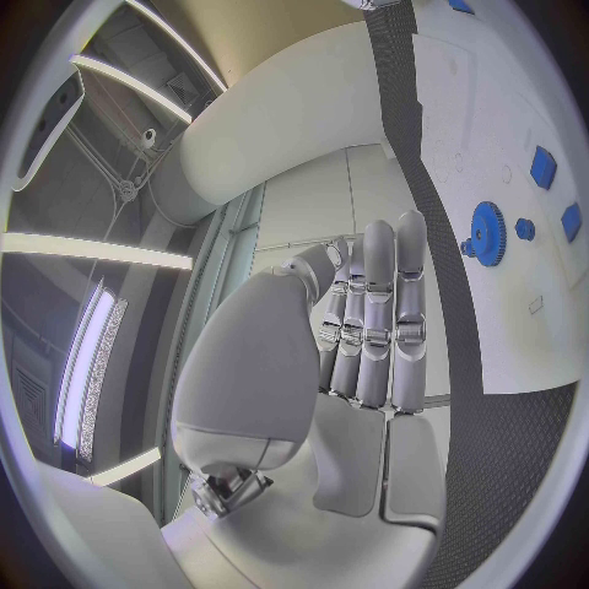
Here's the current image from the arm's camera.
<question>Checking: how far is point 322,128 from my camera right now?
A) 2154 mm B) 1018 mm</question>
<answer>B)</answer>
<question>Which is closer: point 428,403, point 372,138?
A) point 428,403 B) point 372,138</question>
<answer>A)</answer>
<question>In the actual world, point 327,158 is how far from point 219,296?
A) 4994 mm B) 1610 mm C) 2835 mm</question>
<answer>B)</answer>
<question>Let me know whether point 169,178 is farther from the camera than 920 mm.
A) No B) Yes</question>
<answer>B)</answer>
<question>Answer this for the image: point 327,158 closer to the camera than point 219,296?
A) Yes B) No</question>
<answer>A)</answer>
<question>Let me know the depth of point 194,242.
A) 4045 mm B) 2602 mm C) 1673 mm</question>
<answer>C)</answer>
